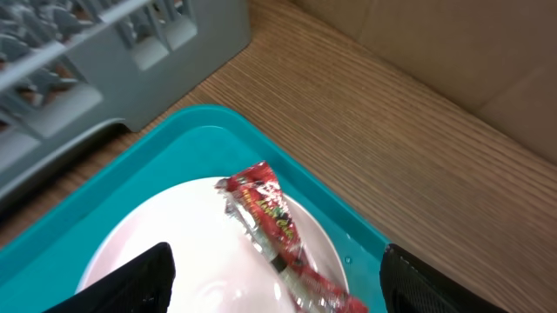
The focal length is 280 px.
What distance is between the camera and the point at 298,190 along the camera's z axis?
0.807 feet

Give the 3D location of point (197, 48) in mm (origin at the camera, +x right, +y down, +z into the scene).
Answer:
(-72, -99, 259)

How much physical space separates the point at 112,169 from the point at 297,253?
16.7 cm

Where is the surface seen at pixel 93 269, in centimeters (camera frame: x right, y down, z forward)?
(-12.9, 8.1, 19.8)

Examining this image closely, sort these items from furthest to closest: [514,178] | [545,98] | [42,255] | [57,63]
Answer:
[514,178] > [545,98] > [42,255] > [57,63]

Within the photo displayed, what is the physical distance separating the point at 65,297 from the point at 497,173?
38.3 cm

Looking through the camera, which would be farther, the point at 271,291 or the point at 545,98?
the point at 545,98

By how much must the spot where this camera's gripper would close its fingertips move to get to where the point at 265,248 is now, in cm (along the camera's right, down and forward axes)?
(-0.6, 2.5, 8.8)

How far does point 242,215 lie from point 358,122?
158 millimetres

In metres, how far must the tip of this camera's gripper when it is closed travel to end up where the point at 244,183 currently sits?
0.112

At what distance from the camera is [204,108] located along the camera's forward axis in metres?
0.261

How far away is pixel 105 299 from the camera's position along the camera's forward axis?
0.060 metres

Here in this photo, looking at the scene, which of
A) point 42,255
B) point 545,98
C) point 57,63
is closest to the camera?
point 57,63

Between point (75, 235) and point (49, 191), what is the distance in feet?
0.163

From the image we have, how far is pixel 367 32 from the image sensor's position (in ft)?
1.003

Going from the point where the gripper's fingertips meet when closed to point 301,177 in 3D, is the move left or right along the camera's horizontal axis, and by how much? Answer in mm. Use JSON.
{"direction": "right", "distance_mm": 22}

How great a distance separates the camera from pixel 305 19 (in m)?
0.334

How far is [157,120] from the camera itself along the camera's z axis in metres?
0.273

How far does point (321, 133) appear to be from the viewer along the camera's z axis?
275 mm

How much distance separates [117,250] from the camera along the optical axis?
208mm

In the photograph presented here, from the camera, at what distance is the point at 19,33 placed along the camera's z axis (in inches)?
11.30

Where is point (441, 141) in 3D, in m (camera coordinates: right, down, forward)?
(0.164, -0.014, 0.278)

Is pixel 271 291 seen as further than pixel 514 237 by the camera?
No

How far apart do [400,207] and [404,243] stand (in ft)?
0.103

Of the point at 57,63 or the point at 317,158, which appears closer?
the point at 57,63

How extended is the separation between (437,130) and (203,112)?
0.231 meters

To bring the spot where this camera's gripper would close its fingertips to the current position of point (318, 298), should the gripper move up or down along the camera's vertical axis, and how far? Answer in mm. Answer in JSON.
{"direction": "down", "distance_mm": 59}
